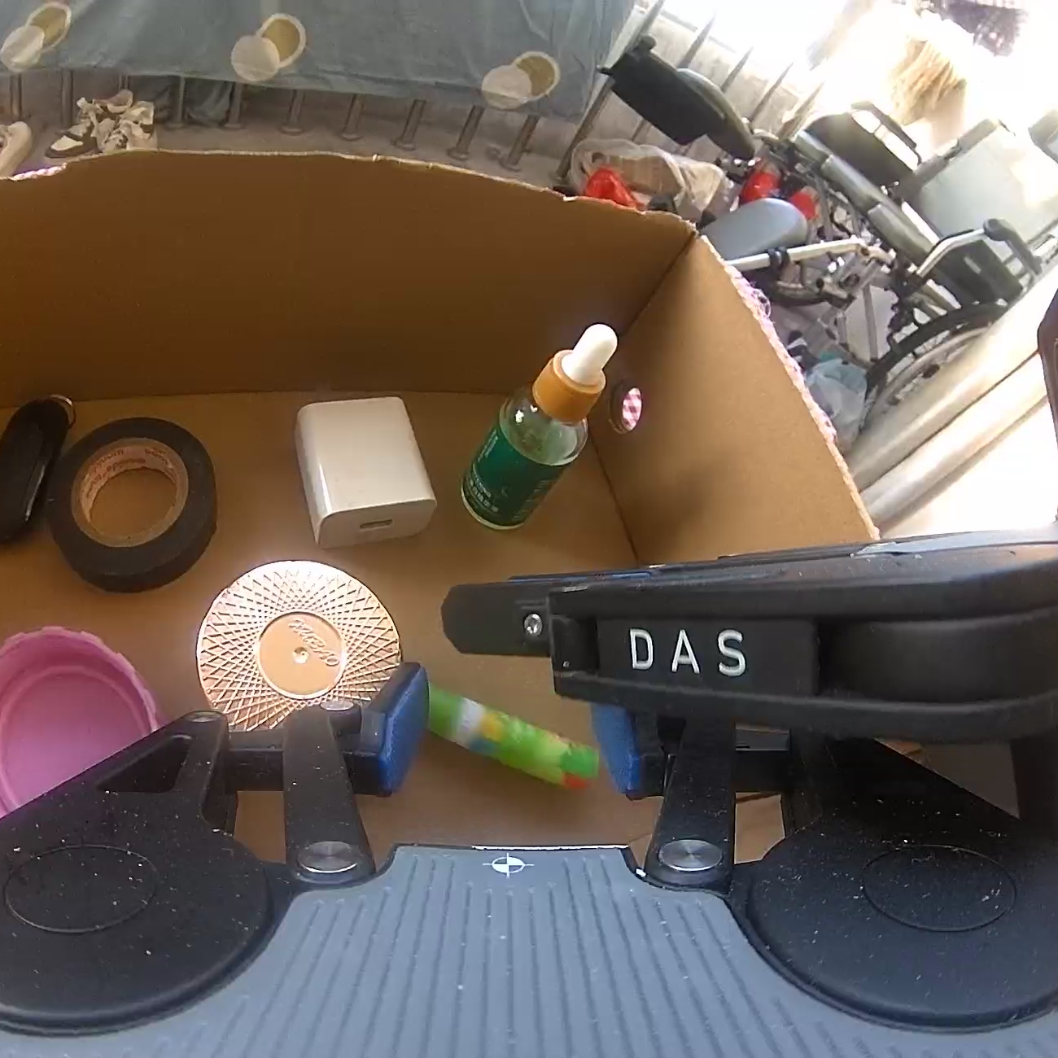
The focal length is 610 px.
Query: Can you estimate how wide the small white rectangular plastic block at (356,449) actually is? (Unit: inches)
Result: ~1.8 in
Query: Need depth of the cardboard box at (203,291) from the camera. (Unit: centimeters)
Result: ~19.8 cm
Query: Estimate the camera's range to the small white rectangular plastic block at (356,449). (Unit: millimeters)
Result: ~224 mm
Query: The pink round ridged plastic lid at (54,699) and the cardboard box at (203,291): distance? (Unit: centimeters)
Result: ~15.5 cm
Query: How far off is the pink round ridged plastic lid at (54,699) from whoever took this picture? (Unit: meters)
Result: ~0.146 m
